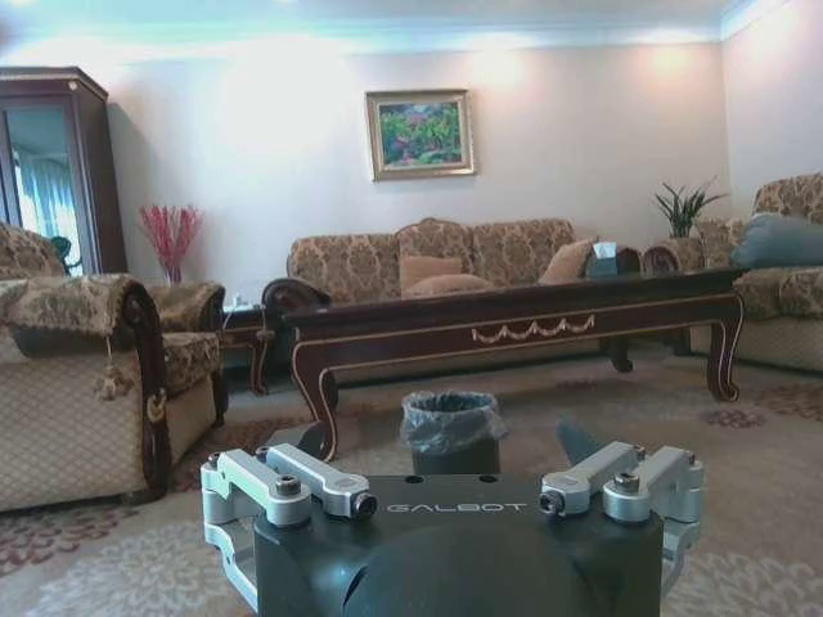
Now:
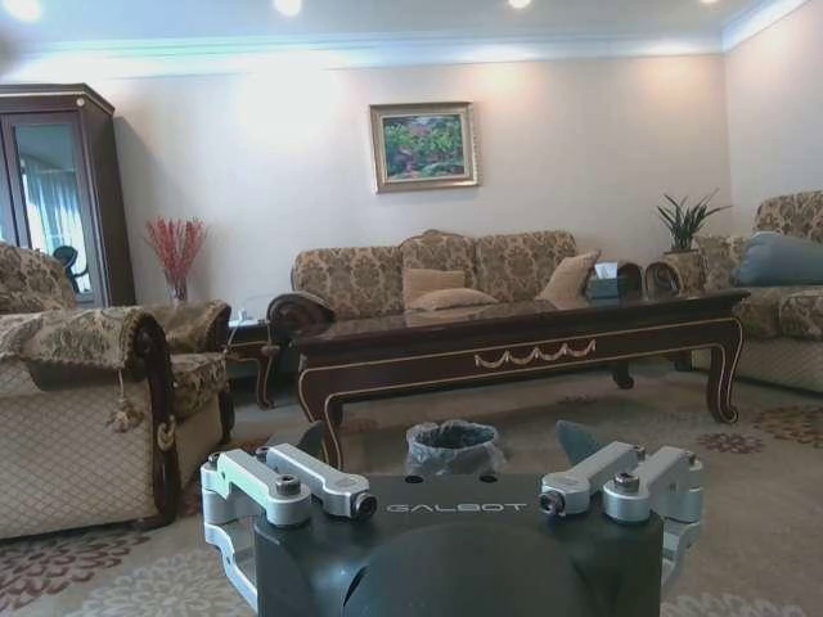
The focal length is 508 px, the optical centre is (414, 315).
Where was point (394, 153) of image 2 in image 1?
[390, 141]
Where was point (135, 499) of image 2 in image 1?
[124, 472]
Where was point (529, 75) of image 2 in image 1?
[527, 63]
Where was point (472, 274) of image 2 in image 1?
[470, 262]
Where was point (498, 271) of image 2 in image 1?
[495, 259]
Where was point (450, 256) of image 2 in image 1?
[447, 244]
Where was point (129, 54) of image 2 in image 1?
[122, 39]
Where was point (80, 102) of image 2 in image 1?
[72, 86]
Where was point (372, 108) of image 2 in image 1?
[368, 95]
